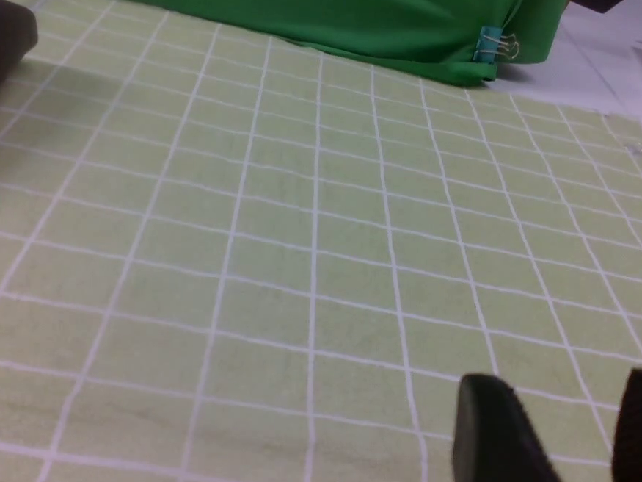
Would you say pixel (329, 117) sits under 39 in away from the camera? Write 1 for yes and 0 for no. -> 1
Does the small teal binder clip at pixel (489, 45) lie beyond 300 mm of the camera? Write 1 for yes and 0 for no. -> 1
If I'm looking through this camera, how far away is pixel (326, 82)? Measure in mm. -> 562 mm
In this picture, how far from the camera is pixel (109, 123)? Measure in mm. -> 437 mm
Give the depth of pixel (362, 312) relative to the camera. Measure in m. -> 0.346 m
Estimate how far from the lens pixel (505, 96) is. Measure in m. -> 0.627 m
